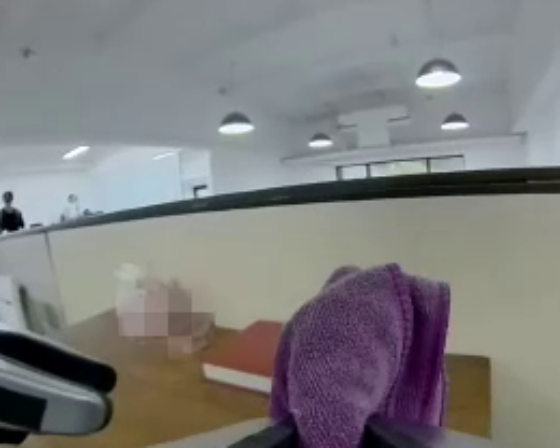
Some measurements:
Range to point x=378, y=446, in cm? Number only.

7.7

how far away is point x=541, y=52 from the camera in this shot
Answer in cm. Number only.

274.6

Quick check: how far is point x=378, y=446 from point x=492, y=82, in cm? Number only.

618.3

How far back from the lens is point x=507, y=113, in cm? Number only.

472.7

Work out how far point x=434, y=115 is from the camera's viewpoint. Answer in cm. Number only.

538.5

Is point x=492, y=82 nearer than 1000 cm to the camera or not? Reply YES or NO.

YES.

